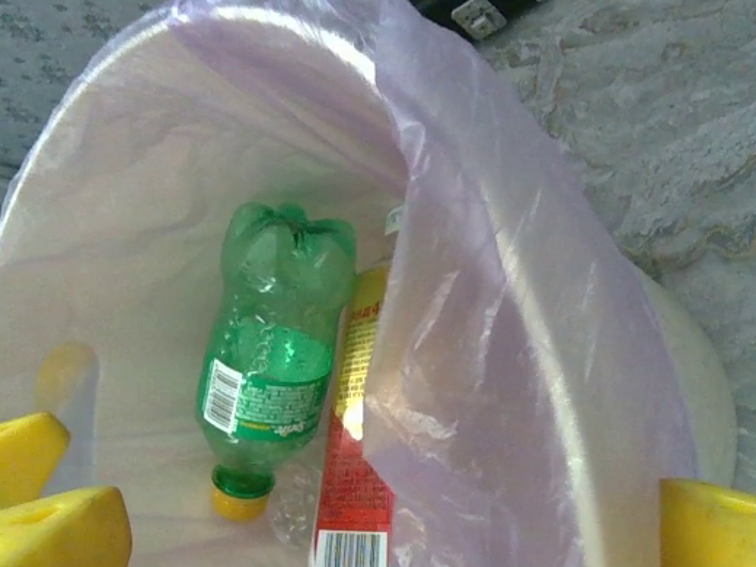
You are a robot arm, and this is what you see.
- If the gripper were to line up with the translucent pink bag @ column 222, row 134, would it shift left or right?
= left
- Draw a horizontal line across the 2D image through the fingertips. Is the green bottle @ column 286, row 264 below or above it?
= above
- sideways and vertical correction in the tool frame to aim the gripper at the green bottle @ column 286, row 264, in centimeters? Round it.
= 4 to the left, 2 down
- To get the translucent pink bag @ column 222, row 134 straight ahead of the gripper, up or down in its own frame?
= up
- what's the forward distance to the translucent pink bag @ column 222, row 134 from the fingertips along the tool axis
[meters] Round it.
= 0.15
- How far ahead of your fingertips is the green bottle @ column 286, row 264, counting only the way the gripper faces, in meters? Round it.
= 0.16
